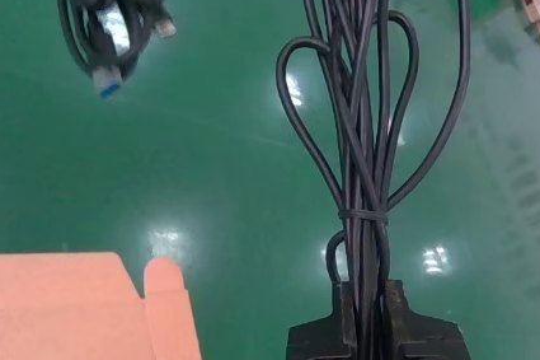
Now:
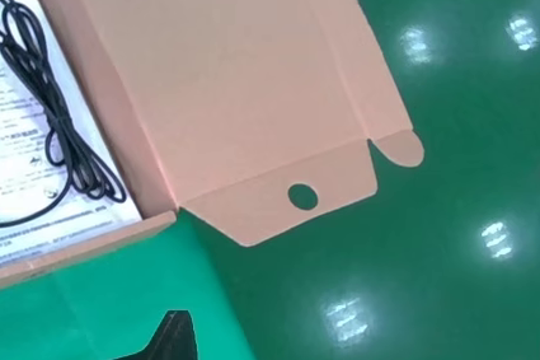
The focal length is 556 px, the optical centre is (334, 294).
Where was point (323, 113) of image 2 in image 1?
out of view
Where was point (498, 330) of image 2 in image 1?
out of view
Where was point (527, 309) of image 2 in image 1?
out of view
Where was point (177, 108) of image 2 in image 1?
out of view
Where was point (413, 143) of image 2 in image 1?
out of view
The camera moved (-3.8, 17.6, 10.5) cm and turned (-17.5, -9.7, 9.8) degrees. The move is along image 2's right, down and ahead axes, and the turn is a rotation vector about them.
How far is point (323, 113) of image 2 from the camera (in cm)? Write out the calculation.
In image 1: out of view, so can't triangulate
Depth ~ 44.1 cm
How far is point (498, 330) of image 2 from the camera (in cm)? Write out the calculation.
In image 1: out of view, so can't triangulate
Depth ~ 52.8 cm
